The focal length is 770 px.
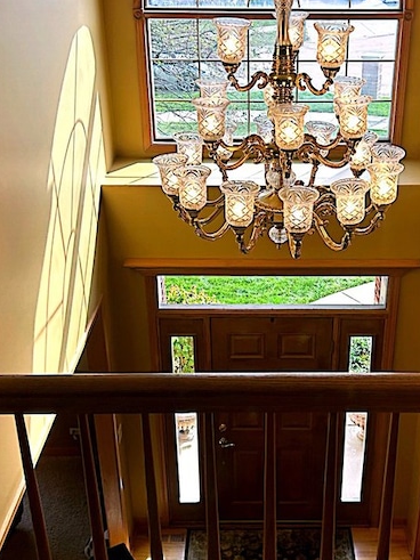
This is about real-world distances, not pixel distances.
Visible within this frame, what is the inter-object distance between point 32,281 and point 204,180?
42.9 inches

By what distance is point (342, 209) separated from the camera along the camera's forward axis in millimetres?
2874

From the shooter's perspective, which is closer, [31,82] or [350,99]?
[350,99]

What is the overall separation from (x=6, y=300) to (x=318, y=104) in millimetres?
2809

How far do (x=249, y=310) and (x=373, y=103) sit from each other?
1.68 m

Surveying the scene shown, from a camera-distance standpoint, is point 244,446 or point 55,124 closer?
point 55,124

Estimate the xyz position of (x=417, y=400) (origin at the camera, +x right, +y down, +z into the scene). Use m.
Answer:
(0.35, 0.21, 1.30)

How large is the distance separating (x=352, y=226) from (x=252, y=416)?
322 cm

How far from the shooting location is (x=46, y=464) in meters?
6.81

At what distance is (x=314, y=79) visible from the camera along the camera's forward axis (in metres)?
5.15

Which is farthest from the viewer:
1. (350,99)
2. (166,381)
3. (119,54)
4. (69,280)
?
(119,54)

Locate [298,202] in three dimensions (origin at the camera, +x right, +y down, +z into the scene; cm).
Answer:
(32, -28, 280)

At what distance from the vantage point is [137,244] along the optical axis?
5.25 metres

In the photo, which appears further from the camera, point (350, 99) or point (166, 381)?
point (350, 99)

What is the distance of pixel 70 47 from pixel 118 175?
1.11 m

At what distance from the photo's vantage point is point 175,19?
5080 mm

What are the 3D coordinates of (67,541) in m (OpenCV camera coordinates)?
(-1.08, 2.00, 6.02)

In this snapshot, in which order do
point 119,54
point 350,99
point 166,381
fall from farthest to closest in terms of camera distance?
point 119,54
point 350,99
point 166,381

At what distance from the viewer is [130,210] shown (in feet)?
16.8

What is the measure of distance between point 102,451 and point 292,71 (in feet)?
11.2

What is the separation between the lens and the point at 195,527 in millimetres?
6092

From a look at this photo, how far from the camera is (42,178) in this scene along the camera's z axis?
370 centimetres

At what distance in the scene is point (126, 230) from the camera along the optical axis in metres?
5.21
